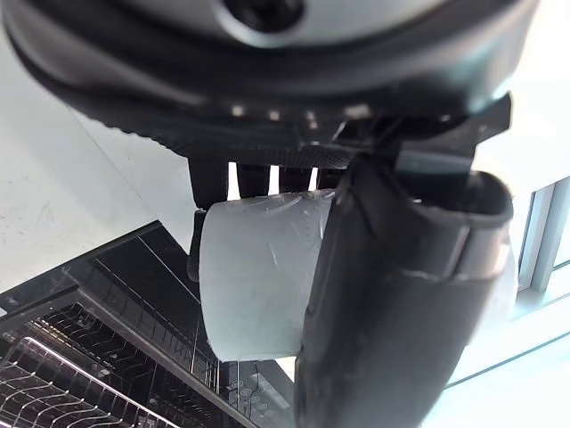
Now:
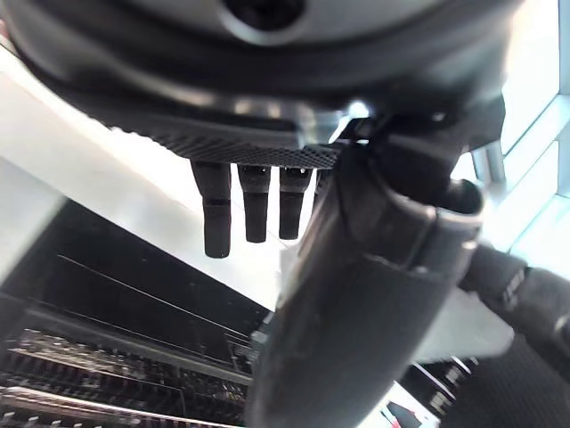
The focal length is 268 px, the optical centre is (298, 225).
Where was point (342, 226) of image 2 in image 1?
on the gripper
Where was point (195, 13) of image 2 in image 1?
on the gripper
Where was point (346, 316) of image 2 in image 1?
on the gripper
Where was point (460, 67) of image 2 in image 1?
on the gripper
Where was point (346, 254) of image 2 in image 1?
on the gripper
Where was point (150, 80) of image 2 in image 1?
on the gripper
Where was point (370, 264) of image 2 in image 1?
on the gripper
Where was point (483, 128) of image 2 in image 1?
on the gripper
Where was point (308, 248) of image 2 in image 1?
moved
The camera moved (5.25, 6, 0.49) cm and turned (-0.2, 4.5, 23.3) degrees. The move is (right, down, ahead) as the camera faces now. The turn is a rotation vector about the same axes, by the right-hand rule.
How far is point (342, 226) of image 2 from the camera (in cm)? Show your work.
Match in image 1: it moves with the camera, so can't triangulate
Depth ≈ 6.4 cm
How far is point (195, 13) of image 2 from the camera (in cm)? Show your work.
Match in image 1: it moves with the camera, so can't triangulate
Depth ≈ 4.1 cm
